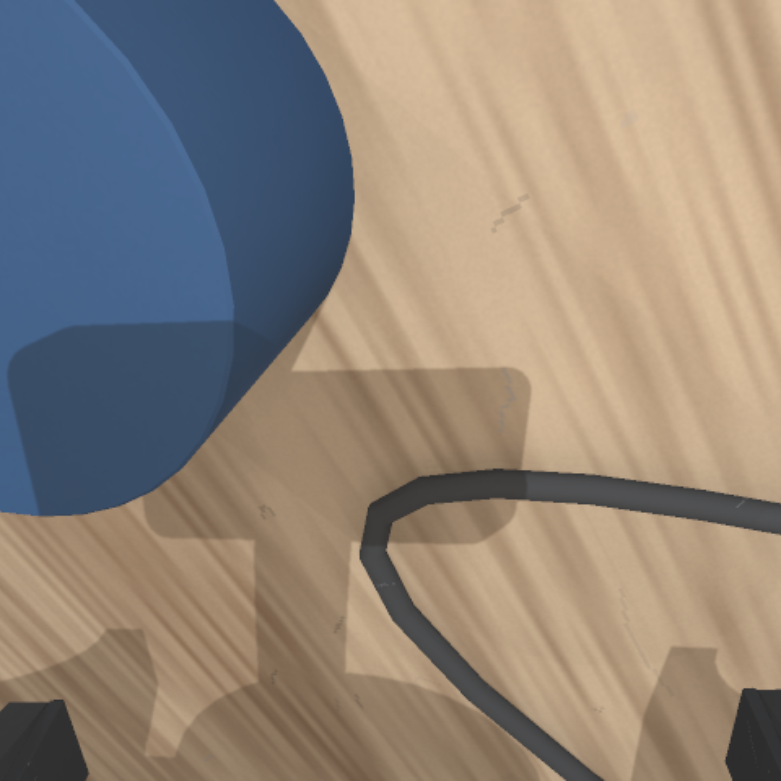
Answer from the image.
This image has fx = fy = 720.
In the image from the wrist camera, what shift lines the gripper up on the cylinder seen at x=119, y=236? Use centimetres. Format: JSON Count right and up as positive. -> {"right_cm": -2.3, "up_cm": 7.7}
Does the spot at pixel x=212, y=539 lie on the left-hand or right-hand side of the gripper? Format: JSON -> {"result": "left"}
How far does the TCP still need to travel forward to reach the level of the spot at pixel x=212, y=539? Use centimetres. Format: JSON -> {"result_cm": 3.7}
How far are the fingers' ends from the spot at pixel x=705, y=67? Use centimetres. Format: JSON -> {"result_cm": 9.8}
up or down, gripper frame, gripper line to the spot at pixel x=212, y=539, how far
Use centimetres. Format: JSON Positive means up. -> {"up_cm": 0.7}
